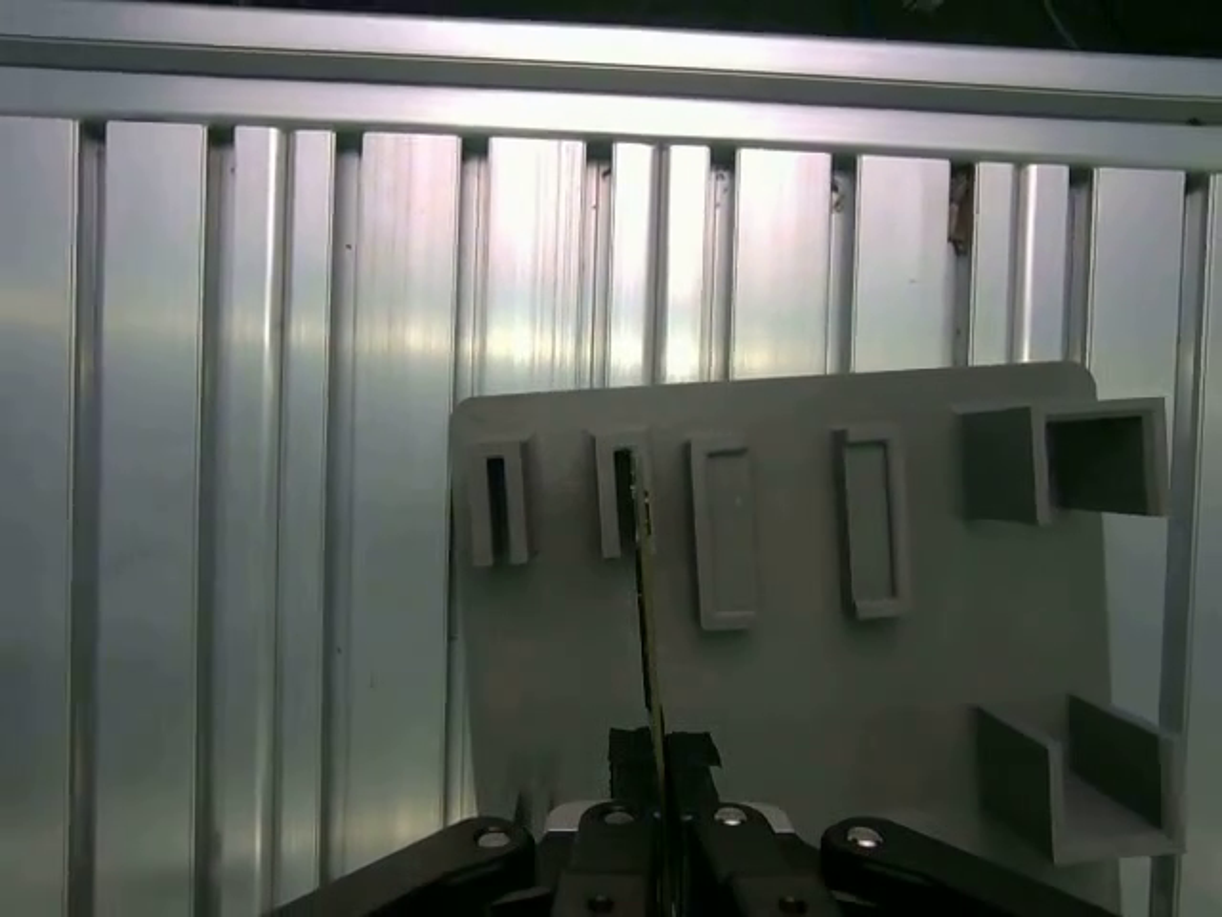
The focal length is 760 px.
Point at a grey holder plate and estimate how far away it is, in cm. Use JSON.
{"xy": [846, 619], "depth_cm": 23.8}
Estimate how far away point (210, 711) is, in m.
0.241
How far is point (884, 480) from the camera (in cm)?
23.0
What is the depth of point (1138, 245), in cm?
24.9
